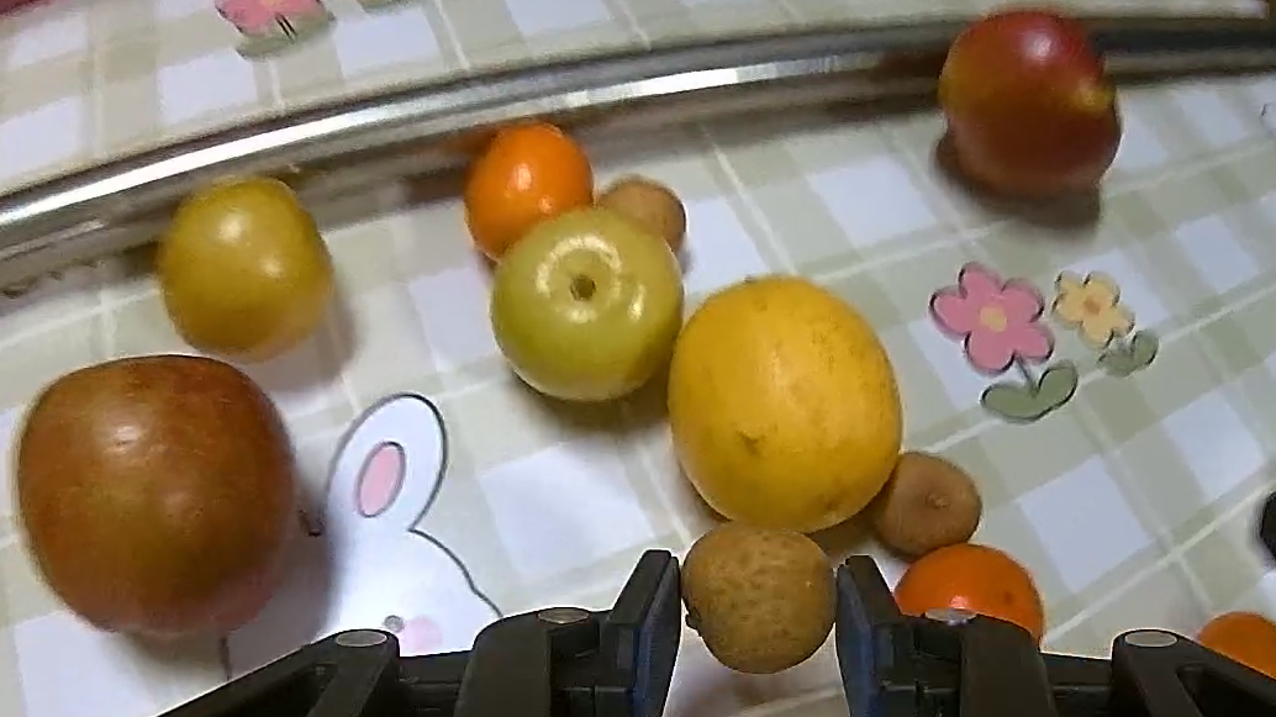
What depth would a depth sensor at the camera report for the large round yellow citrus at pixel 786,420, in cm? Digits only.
19.2
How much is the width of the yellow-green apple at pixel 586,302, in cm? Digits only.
4.6
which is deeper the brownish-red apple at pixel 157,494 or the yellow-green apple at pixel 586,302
yellow-green apple
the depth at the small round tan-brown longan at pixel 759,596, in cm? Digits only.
14.4
